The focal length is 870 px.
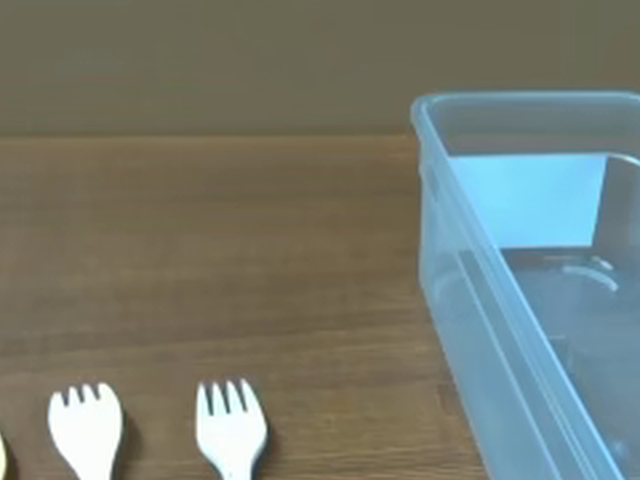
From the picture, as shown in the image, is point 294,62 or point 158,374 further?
point 294,62

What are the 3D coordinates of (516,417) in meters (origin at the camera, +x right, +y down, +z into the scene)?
(0.069, 0.062, 0.301)

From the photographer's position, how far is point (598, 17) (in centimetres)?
60.4

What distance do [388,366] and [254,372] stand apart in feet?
0.202

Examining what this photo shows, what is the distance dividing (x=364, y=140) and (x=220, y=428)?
31.6 cm

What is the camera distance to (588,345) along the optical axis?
1.371ft

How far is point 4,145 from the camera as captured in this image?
0.612 meters

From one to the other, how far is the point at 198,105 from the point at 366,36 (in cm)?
12.9

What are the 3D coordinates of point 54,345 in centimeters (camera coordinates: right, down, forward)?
(-12.4, 4.9, 41.8)

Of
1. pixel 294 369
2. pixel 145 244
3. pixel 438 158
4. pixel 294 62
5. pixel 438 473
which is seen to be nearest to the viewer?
pixel 438 473

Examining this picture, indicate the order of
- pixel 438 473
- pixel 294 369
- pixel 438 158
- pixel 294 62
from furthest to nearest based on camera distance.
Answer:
pixel 294 62
pixel 294 369
pixel 438 158
pixel 438 473

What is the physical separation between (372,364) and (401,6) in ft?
0.947

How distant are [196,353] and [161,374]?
0.021 meters

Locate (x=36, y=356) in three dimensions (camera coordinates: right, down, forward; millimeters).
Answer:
(-130, 53, 410)

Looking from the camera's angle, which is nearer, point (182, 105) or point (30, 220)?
point (30, 220)

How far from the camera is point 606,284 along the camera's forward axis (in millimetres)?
463

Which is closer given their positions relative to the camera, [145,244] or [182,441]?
[182,441]

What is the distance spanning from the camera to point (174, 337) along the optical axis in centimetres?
42.3

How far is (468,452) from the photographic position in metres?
0.358

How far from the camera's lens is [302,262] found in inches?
19.07

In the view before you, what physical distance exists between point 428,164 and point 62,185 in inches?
10.54

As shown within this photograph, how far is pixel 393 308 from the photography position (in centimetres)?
44.7

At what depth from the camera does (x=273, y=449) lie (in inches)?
14.12
